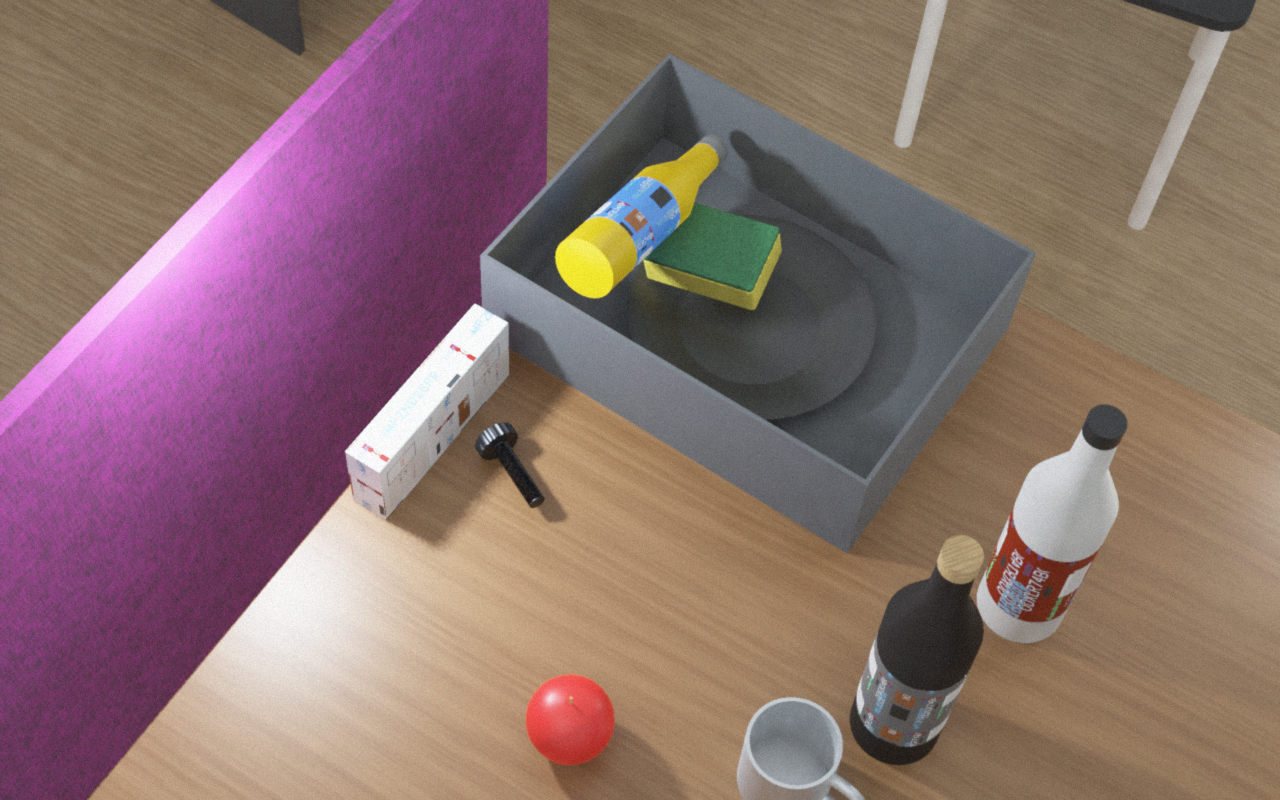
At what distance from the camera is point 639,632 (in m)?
1.642

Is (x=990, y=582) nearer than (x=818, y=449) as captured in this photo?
Yes

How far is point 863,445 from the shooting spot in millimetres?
1751

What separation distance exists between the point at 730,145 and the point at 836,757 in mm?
645

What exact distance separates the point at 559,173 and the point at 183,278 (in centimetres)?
37.2

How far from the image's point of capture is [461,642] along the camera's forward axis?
64.14 inches

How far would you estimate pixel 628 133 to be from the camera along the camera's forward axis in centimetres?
184.6

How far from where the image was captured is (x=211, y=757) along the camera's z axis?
1564 millimetres

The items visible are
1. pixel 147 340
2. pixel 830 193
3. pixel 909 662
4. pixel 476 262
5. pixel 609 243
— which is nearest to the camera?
pixel 909 662

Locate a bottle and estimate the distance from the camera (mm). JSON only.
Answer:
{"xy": [920, 659], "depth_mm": 1429}

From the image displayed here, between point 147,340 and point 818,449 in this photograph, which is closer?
point 147,340

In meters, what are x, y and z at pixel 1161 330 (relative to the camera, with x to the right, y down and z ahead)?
(0.769, -0.103, 2.833)

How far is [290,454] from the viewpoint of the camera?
1.918 m

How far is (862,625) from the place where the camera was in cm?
165.6

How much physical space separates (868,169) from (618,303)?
0.872 feet

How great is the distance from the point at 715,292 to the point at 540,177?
43.4 centimetres

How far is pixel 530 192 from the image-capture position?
2146 millimetres

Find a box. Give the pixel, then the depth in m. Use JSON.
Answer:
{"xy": [428, 412], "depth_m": 1.651}

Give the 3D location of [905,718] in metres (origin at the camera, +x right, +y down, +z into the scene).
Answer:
(0.209, 0.250, 1.509)
